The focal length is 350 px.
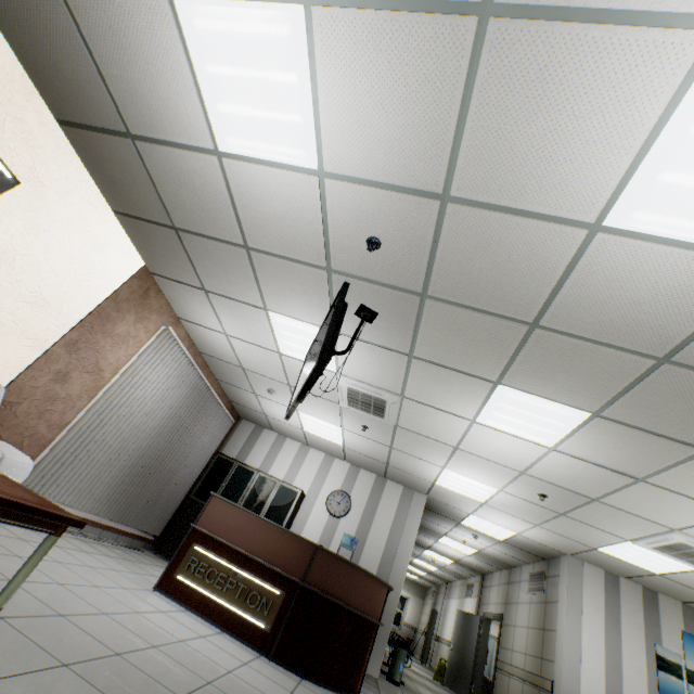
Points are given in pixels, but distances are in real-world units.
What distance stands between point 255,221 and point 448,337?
7.56 ft

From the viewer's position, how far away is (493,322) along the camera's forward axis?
10.6 feet

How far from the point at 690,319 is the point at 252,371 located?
230 inches

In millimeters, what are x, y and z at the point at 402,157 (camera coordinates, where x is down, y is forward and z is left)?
(-1328, 2436, -392)

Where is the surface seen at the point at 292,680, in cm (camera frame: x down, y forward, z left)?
(337, 351, 55)

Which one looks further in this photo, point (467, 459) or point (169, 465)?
point (169, 465)

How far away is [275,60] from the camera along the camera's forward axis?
90.0 inches

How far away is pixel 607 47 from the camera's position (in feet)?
5.46

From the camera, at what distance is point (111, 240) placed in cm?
445

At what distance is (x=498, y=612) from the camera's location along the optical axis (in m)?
9.70

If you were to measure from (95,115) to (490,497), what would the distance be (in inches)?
307

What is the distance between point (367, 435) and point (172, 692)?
4.72 m

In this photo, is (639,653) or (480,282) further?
(639,653)

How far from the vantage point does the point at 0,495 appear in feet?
5.80

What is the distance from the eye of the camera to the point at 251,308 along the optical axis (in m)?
4.77

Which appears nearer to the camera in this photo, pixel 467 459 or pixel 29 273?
pixel 29 273

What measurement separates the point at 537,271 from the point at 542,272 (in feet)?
0.13

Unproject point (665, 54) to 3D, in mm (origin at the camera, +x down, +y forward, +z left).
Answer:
(-1357, 1611, -1478)

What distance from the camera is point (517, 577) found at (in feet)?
30.1

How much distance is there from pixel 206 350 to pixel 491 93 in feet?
19.5

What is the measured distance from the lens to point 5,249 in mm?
3480

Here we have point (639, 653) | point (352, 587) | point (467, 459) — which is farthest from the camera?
point (639, 653)

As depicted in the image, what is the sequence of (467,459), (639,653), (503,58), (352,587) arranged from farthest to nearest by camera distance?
1. (639,653)
2. (467,459)
3. (352,587)
4. (503,58)
